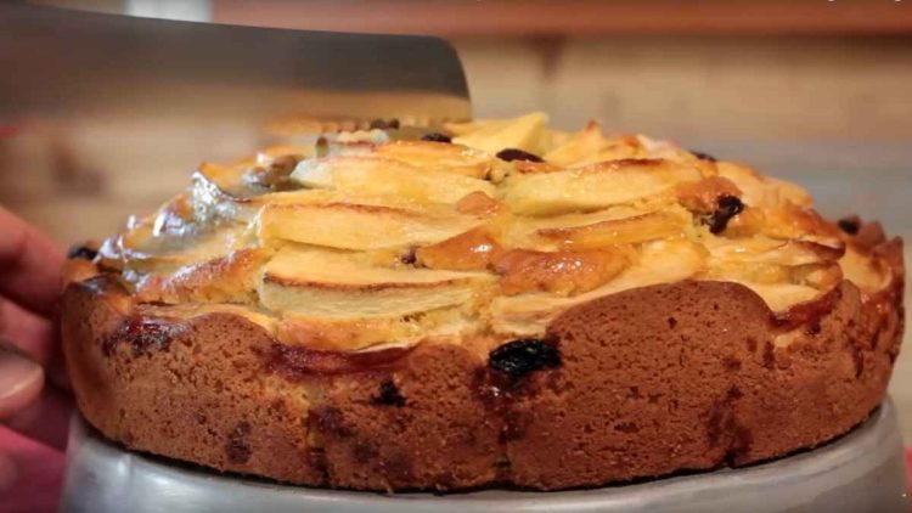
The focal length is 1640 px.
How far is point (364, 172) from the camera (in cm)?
45.3
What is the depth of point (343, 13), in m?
0.56
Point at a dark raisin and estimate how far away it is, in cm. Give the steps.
Location: (524, 356)
Endpoints: (488, 360), (559, 354)
Size in pixels = √((559 - 488)² + (360 - 354)²) = 71 px
Physical size ≈ 1.8 cm
Depth = focal length × physical size / size in pixels = 1640 × 1.8 / 71 = 41.6 cm
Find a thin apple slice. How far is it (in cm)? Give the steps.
Location: (359, 287)
Endpoints: (262, 282), (483, 287)
Size in pixels = √((483 - 262)² + (287 - 282)²) = 221 px
Physical size ≈ 5.6 cm
Depth = focal length × physical size / size in pixels = 1640 × 5.6 / 221 = 41.6 cm
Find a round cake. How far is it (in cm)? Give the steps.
Location: (482, 314)
Endpoints: (62, 320), (901, 308)
Size in pixels = √((901 - 62)² + (320 - 308)²) = 839 px
Physical size ≈ 21.8 cm
Depth = focal length × physical size / size in pixels = 1640 × 21.8 / 839 = 42.6 cm
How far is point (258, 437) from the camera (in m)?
0.42
